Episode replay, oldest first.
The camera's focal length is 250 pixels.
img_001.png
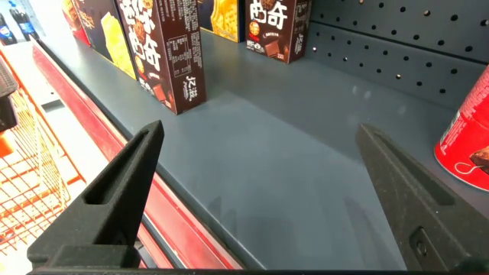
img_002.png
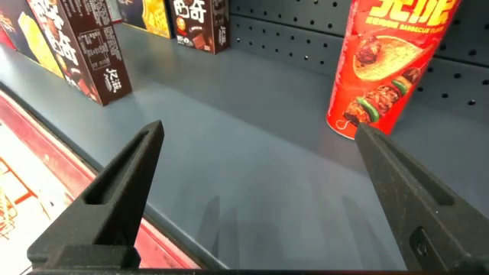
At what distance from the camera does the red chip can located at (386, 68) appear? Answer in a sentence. Relative to the camera, the red chip can located at (386, 68) sits at a depth of 21.1 cm.
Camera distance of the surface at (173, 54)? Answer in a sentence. From the lens, the surface at (173, 54) is about 44.2 cm away.
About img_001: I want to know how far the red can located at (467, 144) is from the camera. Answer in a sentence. The camera sees the red can located at (467, 144) at a depth of 21.1 cm.
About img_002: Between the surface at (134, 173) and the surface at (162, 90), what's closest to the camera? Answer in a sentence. Out of the surface at (134, 173) and the surface at (162, 90), closest to the camera is the surface at (134, 173).
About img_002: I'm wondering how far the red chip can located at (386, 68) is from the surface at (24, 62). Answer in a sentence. The segment joining the surface at (24, 62) and the red chip can located at (386, 68) has a length of 53.8 cm.
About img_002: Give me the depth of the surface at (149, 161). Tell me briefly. The scene depth at the surface at (149, 161) is 10.6 cm.
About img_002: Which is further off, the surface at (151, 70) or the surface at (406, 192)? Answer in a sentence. Between the surface at (151, 70) and the surface at (406, 192), the object deeper in the scene is the surface at (151, 70).
